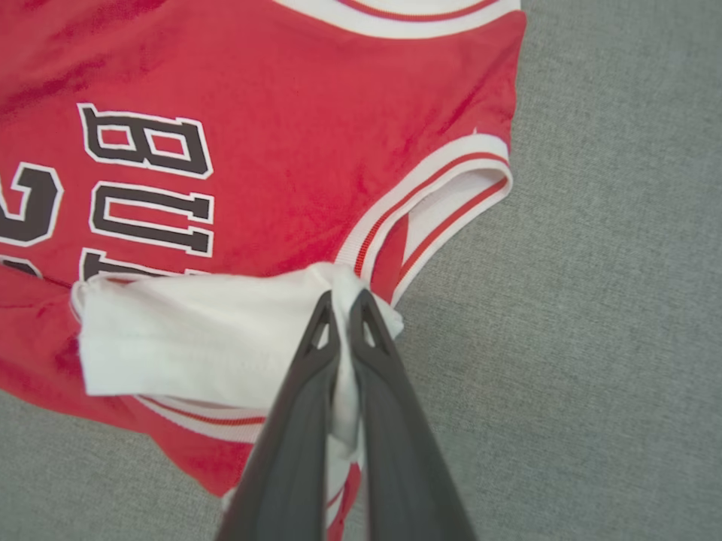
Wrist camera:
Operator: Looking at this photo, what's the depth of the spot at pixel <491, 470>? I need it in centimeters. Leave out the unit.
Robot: 16.6
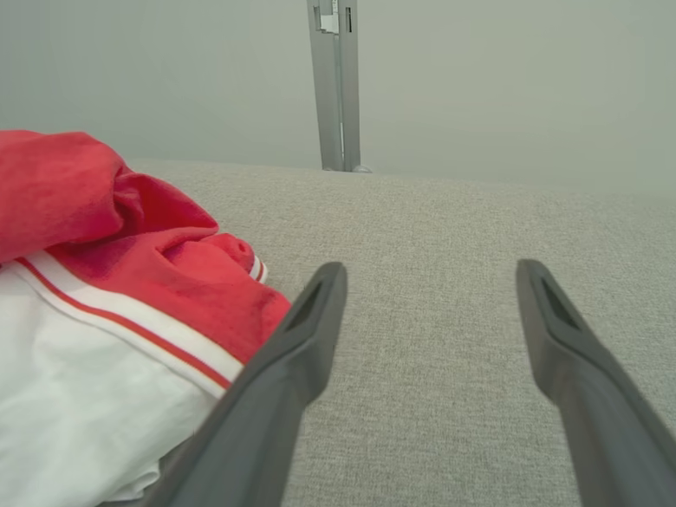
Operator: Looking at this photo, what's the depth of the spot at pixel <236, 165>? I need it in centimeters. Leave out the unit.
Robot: 50.3
